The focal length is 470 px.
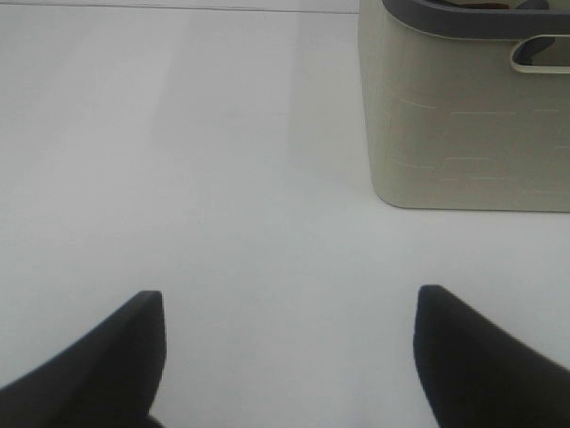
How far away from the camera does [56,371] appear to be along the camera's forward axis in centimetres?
8.1

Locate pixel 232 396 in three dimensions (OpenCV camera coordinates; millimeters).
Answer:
(-38, 133, 347)

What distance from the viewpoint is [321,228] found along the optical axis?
0.44 m

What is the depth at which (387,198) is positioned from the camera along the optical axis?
44.8 cm

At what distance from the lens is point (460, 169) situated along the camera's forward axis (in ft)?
1.31

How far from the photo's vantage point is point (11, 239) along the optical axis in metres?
0.44

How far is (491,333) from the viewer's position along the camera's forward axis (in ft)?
0.31

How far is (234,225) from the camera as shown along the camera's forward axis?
445 mm

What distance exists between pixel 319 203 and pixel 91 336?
14.73 inches

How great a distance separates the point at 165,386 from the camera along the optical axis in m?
0.35

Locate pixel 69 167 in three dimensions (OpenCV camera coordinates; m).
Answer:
(-0.227, -0.049, 0.496)

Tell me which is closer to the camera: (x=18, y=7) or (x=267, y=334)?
(x=267, y=334)

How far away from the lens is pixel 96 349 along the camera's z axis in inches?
3.44

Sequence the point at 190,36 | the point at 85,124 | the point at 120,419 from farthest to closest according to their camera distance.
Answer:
the point at 190,36
the point at 85,124
the point at 120,419

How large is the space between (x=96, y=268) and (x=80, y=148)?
0.16 metres

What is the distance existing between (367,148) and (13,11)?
1.905ft

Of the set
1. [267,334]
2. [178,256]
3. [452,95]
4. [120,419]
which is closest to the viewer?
[120,419]

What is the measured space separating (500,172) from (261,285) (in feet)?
0.74

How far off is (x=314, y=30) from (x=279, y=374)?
0.48m

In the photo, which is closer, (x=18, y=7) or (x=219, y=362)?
(x=219, y=362)

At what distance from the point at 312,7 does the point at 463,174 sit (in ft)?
1.37

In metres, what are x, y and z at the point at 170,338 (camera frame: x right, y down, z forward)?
(-0.090, 0.098, 0.376)

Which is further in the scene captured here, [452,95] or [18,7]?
[18,7]
